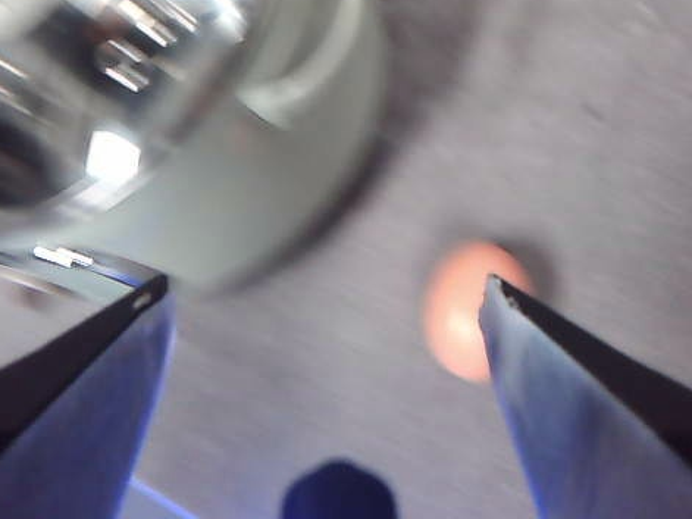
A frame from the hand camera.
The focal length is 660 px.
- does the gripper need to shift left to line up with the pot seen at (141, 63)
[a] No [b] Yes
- b
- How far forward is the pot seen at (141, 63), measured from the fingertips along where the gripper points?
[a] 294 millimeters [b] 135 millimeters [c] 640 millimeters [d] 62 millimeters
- a
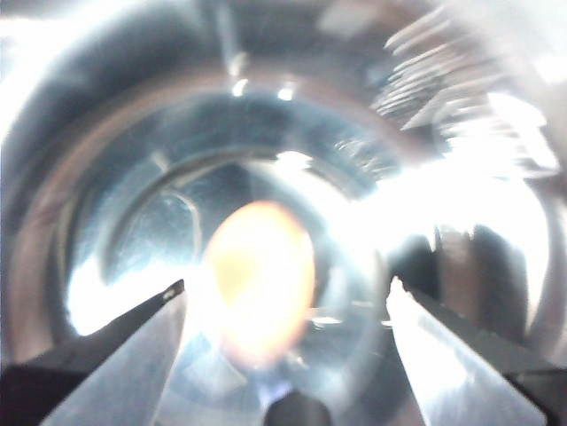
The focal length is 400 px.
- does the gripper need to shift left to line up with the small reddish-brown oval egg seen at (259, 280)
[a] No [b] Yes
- b
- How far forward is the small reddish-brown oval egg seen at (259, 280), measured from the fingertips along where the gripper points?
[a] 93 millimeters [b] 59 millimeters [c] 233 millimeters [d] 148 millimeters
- b
